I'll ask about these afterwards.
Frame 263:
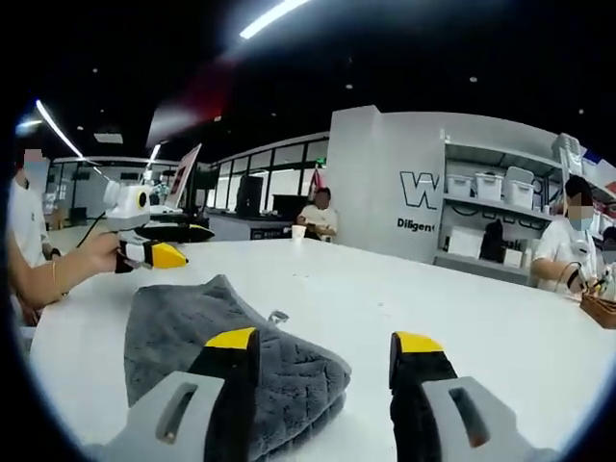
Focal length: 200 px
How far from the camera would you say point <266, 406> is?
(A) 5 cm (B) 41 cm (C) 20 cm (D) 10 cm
D
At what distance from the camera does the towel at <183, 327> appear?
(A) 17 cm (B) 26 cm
A
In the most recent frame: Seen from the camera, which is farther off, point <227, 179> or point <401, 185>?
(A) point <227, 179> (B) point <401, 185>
A
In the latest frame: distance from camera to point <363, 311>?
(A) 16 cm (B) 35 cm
B
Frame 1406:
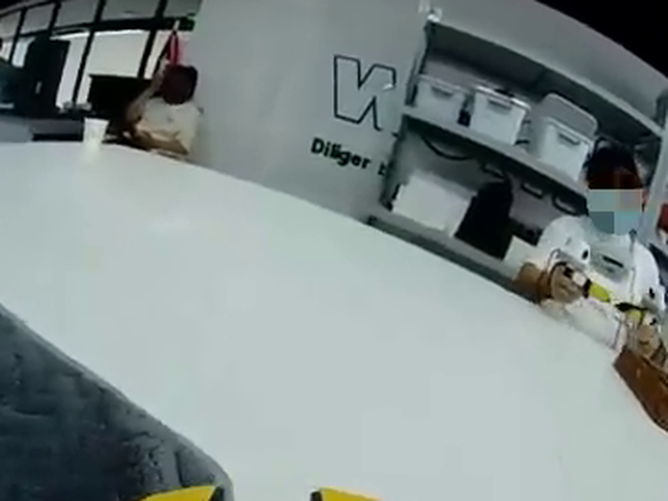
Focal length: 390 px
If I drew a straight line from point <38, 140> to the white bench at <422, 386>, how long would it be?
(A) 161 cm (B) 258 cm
B
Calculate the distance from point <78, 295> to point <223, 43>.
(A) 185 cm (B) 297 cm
B
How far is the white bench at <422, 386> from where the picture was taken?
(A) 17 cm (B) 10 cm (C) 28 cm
C
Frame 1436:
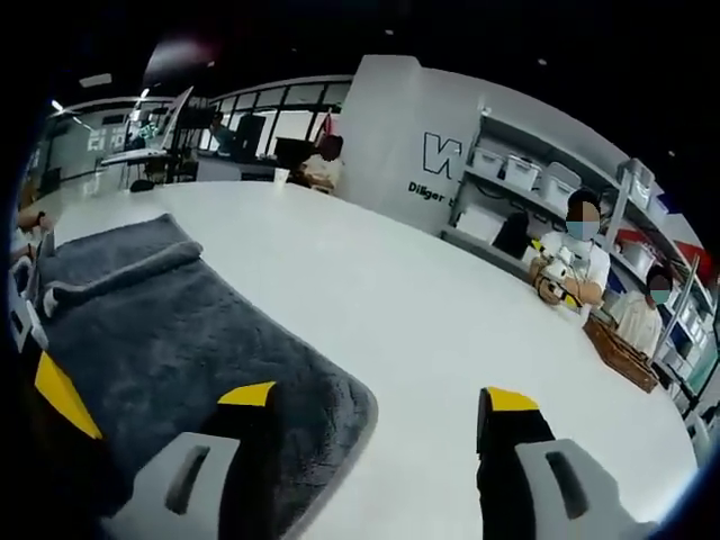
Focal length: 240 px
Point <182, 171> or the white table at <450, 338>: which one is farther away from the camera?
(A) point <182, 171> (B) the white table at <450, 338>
A
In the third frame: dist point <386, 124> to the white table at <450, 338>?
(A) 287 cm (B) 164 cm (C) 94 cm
A
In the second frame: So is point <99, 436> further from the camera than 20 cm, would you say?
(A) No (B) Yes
A
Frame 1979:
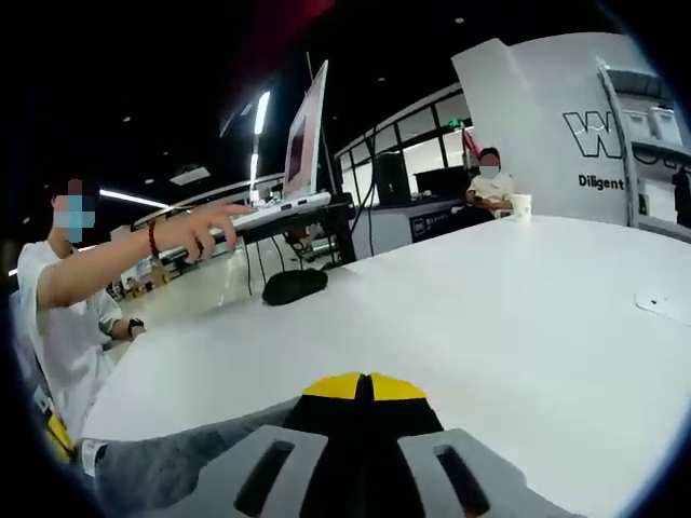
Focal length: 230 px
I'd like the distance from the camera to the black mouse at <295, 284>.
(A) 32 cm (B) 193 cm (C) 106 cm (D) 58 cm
A
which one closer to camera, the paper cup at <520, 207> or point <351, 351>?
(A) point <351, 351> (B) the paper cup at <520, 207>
A
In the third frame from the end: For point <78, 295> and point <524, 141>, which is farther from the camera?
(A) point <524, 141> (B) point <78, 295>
A
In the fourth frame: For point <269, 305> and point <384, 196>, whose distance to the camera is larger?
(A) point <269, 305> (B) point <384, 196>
B
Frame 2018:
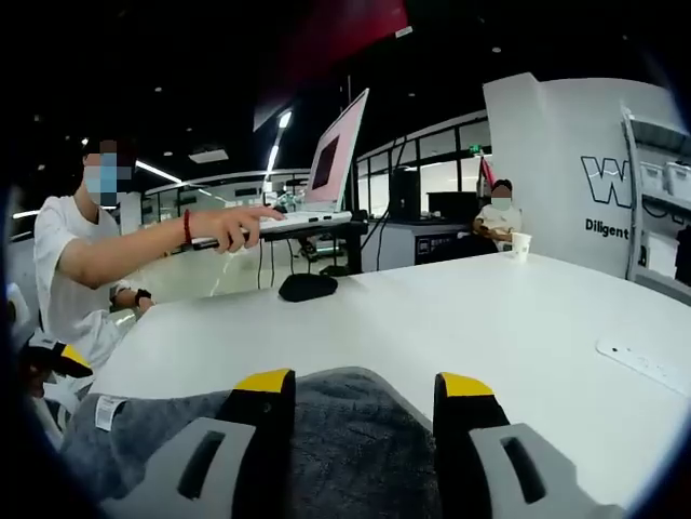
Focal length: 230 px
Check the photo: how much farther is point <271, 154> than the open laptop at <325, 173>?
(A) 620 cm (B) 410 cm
B
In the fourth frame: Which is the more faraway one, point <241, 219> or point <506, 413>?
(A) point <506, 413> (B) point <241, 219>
B
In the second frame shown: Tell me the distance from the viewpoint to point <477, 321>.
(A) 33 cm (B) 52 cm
B
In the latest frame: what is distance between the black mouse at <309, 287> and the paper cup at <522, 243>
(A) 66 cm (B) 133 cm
A
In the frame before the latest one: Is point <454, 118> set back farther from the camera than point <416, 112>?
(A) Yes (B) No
B
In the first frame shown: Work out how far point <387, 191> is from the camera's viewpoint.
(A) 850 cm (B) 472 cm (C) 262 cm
C
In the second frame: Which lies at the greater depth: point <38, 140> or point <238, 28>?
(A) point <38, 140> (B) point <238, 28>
B
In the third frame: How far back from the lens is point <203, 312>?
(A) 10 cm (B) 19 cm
B
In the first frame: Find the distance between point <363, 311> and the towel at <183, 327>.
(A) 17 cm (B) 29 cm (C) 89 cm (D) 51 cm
B
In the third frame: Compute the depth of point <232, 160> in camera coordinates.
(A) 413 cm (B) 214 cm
B
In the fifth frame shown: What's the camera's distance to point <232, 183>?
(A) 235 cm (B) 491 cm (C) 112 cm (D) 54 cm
B
